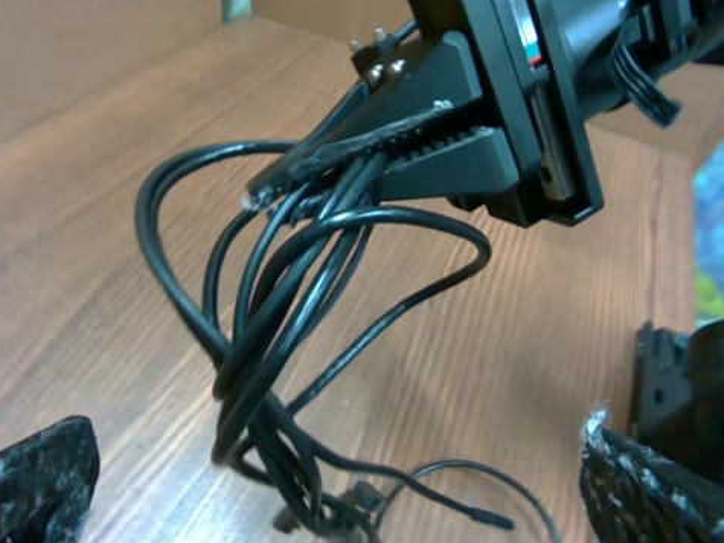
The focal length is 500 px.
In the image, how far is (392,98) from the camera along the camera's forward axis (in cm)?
14.6

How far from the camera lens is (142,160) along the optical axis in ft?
1.931

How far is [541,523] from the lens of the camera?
0.370 metres

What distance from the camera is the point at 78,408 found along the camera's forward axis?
0.379 meters

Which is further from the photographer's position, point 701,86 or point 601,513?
point 701,86

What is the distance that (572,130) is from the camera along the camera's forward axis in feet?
0.514

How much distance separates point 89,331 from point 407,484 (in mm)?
299

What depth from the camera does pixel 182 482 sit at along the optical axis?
13.93 inches

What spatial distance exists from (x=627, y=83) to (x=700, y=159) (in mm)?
741

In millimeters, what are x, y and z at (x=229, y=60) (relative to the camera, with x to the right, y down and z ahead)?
(-212, -336, 781)

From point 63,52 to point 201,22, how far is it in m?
0.277

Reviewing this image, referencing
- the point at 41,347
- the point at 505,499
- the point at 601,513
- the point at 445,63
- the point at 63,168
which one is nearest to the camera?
the point at 601,513

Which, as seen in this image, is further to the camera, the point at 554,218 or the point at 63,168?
the point at 63,168

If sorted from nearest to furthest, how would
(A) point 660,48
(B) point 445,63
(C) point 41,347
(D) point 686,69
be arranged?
(B) point 445,63, (A) point 660,48, (C) point 41,347, (D) point 686,69

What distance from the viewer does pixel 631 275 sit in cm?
56.7

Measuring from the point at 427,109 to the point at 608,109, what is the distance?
2.89 inches

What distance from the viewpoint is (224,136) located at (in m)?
0.641

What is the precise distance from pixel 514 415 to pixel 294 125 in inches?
18.36

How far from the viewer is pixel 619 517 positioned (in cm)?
8.5

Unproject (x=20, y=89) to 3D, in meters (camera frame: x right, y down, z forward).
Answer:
(-0.409, -0.218, 0.576)

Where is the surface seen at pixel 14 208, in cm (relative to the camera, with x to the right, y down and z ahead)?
(-36.8, -6.7, 50.9)

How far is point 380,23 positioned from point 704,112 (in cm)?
50.6

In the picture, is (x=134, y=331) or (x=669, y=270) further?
(x=669, y=270)
